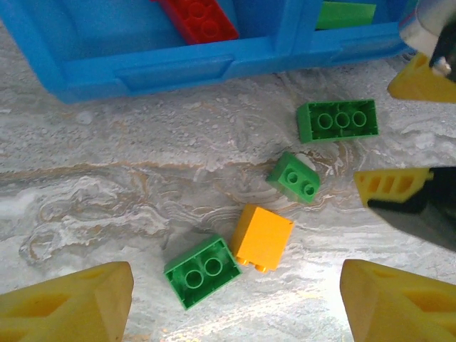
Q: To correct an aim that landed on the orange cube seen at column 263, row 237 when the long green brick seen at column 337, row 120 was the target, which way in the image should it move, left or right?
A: right
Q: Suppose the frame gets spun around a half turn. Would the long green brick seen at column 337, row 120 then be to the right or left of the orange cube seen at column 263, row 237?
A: left
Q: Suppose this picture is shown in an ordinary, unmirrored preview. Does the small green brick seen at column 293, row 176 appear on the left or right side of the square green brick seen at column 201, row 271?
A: right
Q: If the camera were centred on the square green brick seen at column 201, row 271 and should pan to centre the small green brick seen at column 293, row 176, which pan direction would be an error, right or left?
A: left
